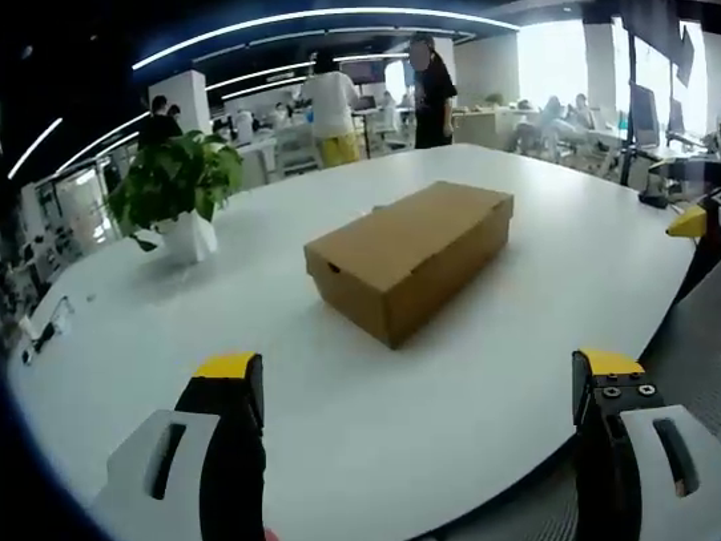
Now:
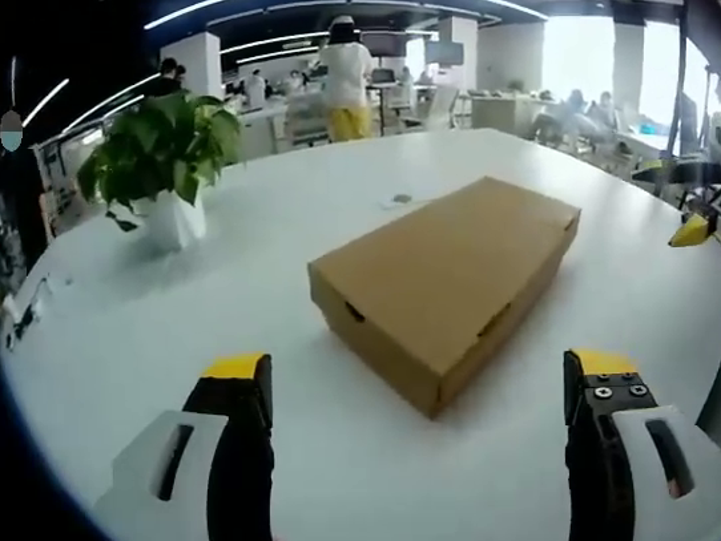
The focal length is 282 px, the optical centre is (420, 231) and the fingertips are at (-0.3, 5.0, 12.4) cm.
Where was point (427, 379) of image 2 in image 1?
[377, 300]
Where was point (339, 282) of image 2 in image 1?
[325, 251]
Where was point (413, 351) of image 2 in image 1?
[370, 283]
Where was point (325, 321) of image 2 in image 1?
[317, 291]
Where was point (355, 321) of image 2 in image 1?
[334, 273]
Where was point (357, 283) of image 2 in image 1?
[336, 251]
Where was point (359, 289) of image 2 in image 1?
[338, 254]
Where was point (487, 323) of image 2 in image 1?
[419, 264]
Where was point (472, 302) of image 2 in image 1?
[412, 253]
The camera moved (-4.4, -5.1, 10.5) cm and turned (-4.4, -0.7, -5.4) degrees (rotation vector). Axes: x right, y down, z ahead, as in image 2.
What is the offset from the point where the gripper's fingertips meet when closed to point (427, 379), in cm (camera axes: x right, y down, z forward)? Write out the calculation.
Match in image 1: (377, 300)
Lens distortion: too large to triangulate
Estimated depth ≈ 15.9 cm
Right of the camera ≈ 0.5 cm
Down from the camera ≈ 9.3 cm
Offset = (right, down, depth) − fingertips = (0.5, 9.3, 15.9) − (-0.3, 5.0, 12.4) = (0.8, 4.3, 3.5) cm
Between the fingers? no
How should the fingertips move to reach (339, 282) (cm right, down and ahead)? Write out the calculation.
Match in image 1: (325, 251)
Lens distortion: small
Without the rotation = (325, 251) rotated by (4.4, 0.7, 5.4) degrees = (329, 220)
Parallax in y = 220 − 282 = -62 px
Pixels from centre = 220 − 231 = -11 px
Depth = (focal length × move down − pixels from centre × move ahead) ÷ parallax = (282 × (-5.1) − (-11) × 10.5) ÷ (-62) = (-1438.2 − (-115.5)) ÷ (-62) = -1322.7 ÷ (-62) = 21.3 cm
Right of the camera ≈ -6.3 cm
Down from the camera ≈ 4.0 cm
Offset = (right, down, depth) − fingertips = (-6.3, 4.0, 21.3) − (-0.3, 5.0, 12.4) = (-6.0, -1.0, 8.9) cm
Between the fingers? no
